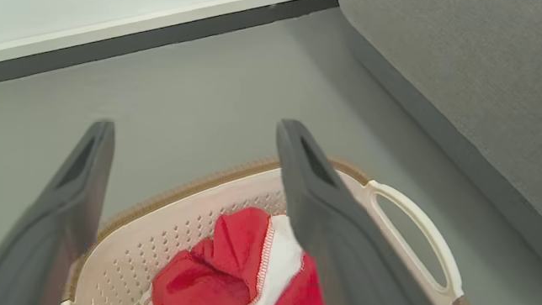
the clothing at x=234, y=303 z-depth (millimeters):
394
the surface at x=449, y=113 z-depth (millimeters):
528
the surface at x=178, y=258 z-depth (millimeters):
428
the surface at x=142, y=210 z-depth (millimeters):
351
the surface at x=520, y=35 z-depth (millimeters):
430
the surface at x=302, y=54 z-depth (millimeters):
731
